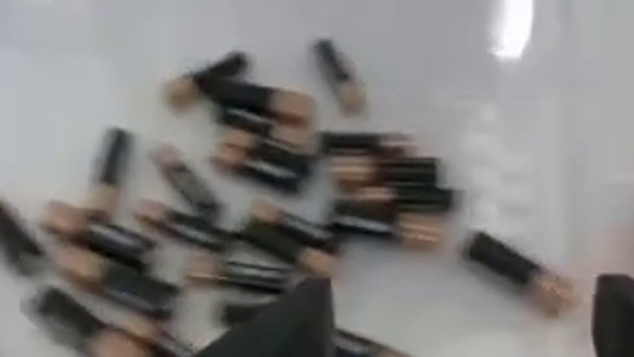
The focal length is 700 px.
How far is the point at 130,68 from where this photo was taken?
0.36 m

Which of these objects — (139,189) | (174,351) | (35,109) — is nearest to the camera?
(174,351)

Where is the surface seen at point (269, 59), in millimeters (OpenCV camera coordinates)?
(-23, -60, 360)

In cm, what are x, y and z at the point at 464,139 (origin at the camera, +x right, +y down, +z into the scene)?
(7.1, -1.9, 33.1)

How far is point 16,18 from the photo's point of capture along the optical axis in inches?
14.84

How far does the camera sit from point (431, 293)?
0.29m

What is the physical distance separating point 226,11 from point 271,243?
14.7 centimetres

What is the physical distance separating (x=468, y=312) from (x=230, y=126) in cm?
13.7

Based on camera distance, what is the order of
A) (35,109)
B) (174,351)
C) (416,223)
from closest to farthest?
(174,351) < (416,223) < (35,109)

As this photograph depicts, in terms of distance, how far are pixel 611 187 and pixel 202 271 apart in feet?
0.62

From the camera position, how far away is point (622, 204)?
30.9 centimetres

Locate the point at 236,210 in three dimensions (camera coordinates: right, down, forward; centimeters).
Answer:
(-3.3, 1.4, 31.0)

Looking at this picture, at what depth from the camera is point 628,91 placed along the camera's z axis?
0.35 metres

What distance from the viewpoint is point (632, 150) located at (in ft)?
1.07

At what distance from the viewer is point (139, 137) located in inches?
13.11

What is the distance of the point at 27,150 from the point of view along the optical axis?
0.33 meters

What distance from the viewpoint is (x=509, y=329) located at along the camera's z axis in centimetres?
27.6

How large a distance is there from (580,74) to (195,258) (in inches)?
8.48

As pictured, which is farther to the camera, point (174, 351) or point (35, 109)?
point (35, 109)

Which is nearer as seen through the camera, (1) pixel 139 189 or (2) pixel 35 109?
(1) pixel 139 189

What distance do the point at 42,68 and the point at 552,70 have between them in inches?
10.06

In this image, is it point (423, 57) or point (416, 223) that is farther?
point (423, 57)

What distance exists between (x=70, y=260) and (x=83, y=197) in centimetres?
3.8
